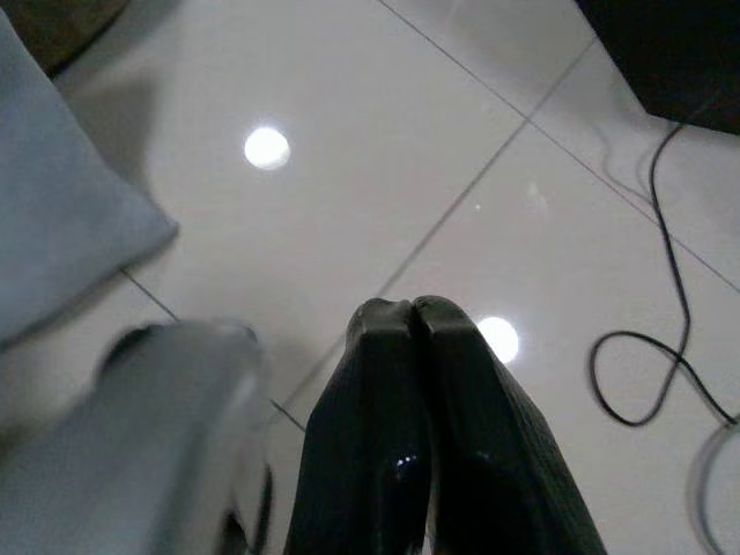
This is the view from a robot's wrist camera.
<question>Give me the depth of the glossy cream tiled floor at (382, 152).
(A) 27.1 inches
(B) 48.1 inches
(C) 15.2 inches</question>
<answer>(A) 27.1 inches</answer>
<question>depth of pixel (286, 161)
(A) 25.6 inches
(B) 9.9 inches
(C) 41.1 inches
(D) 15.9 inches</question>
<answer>(A) 25.6 inches</answer>
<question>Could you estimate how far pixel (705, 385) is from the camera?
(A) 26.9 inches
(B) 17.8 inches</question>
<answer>(A) 26.9 inches</answer>
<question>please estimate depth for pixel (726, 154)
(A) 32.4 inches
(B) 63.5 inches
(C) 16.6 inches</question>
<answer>(A) 32.4 inches</answer>
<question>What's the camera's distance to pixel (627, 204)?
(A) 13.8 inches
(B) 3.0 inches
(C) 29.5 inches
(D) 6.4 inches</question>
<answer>(C) 29.5 inches</answer>
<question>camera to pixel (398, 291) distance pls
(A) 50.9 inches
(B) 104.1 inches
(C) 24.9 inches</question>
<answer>(C) 24.9 inches</answer>
